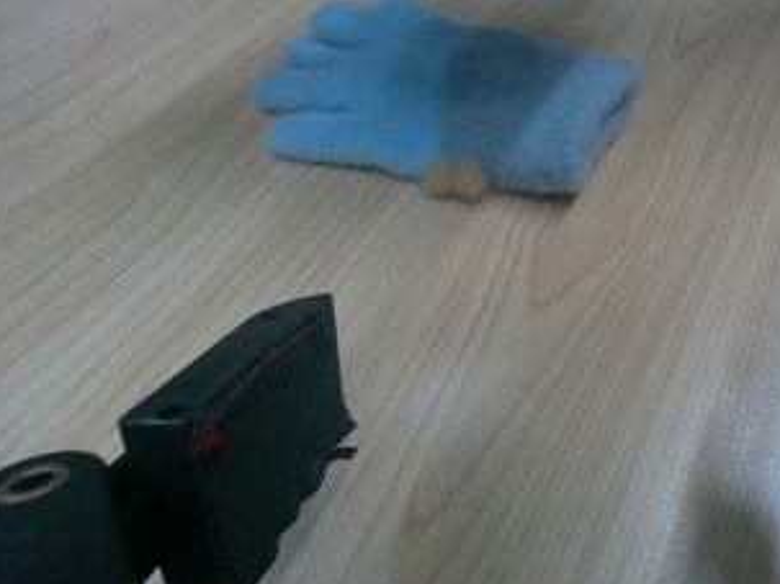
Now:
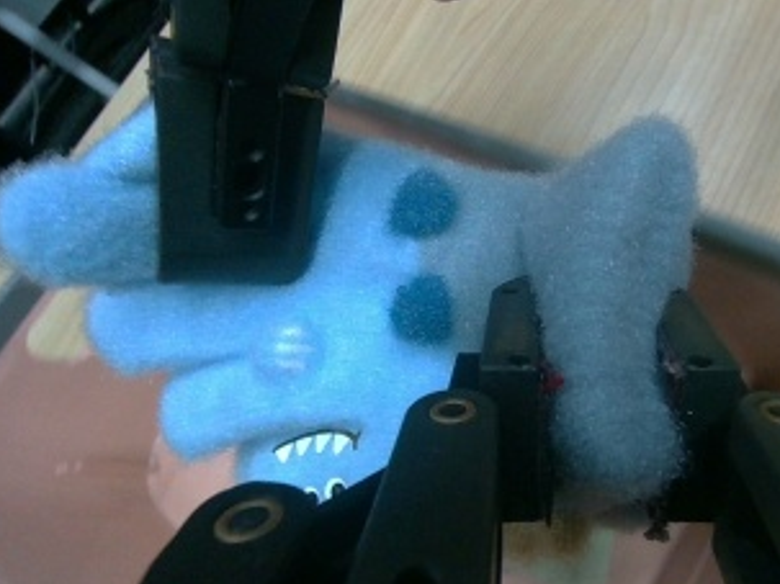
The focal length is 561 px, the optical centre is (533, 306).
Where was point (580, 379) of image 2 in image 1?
moved
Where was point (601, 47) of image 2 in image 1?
[43, 232]
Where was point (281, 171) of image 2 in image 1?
moved
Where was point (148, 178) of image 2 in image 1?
moved
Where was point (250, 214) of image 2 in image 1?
moved
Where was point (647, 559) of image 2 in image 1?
out of view
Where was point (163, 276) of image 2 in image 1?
moved
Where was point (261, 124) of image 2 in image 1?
moved
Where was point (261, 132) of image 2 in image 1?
moved
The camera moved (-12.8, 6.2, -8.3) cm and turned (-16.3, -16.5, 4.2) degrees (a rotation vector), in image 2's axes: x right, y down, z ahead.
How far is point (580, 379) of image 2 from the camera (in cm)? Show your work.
Match in image 1: it moved, so can't triangulate
Depth ≈ 8.2 cm
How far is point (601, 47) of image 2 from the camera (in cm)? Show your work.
Match in image 1: (43, 232)
Lens distortion: small
Corrected for the turn = (43, 232) rotated by (16.3, 16.5, -4.2) degrees = (247, 116)
Parallax in x = 247 - 601 = -354 px
Pixels from centre = 247 - 533 = -286 px
Depth = (focal length × move right - pixels from centre × move ahead) / parallax = (561 × (-12.8) - (-286) × (-8.3)) / (-354) = (-7180.8 - 2373.8) / (-354) = -9554.6 / (-354) = 27.0 cm
